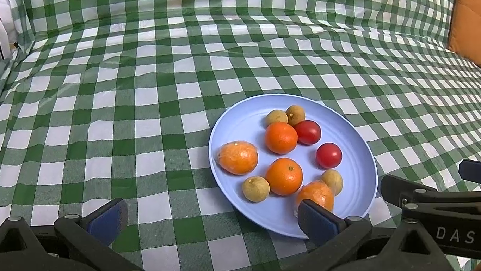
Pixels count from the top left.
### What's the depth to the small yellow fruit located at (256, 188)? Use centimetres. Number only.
24.4

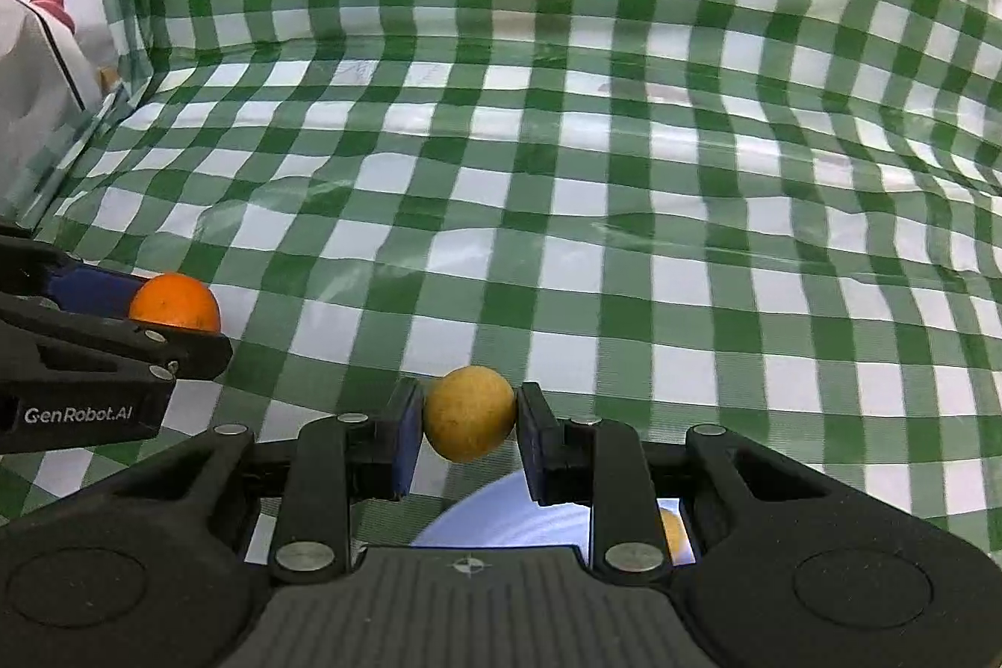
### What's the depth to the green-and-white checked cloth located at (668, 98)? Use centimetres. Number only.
38.4

